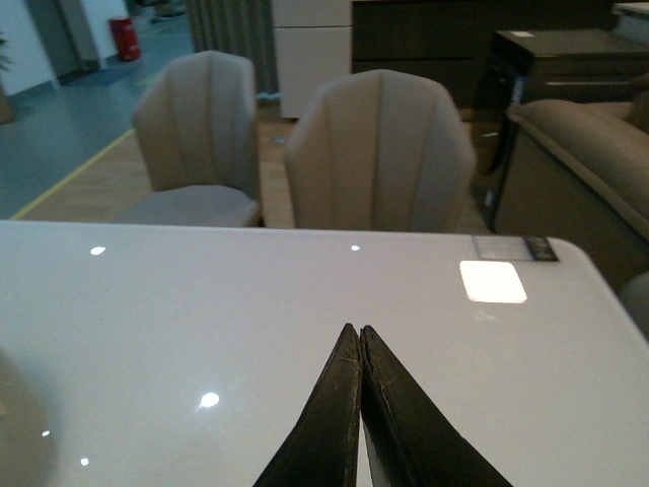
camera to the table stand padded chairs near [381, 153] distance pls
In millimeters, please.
Estimated at 995 mm.
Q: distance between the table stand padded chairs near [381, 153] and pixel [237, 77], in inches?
Roughly 19.9 in.
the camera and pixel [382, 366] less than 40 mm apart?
no
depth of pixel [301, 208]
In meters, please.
Looks like 0.976 m.
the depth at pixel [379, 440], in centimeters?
Looks like 7.6 cm.
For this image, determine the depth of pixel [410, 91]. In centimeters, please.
Estimated at 94.8 cm.
